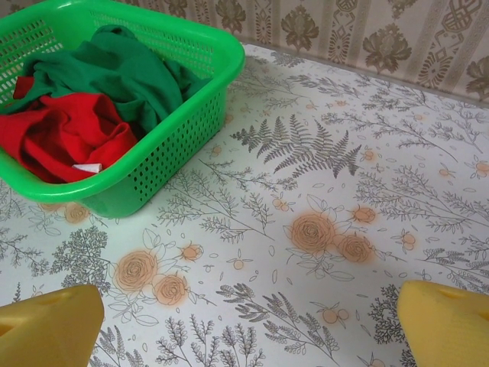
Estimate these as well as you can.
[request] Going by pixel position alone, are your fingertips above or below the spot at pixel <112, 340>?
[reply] above
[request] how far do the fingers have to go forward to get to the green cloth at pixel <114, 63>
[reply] 0.335 m
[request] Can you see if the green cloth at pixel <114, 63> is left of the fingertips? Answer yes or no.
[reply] yes
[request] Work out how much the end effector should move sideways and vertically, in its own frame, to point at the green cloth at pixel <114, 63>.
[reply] 0.165 m left, then 0.051 m up
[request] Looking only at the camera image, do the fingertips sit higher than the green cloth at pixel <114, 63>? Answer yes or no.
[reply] no
